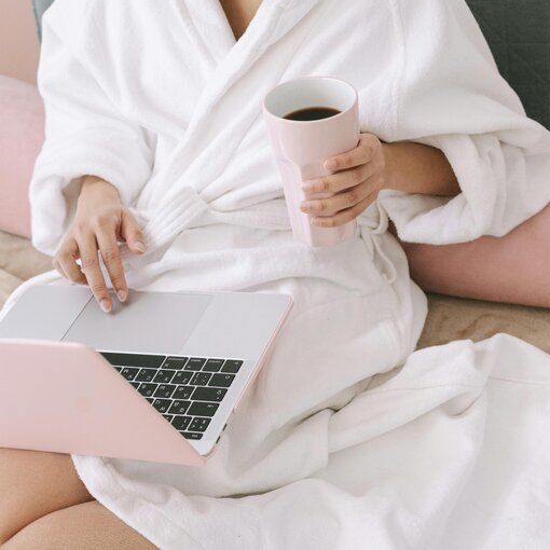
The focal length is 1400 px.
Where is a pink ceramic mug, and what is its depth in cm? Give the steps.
Pixel: (311, 146)
Opposite edges: (311, 77), (313, 245)
Size in pixels = √((313 - 311)² + (245 - 77)²) = 168 px
Physical size ≈ 14.5 cm
Depth = focal length · physical size / size in pixels = 1400 · 14.5 / 168 = 120.8 cm
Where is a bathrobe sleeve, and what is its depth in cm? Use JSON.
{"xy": [78, 133], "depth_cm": 149.2}
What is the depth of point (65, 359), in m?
1.105
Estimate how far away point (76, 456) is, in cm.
125.0
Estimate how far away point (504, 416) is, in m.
1.368
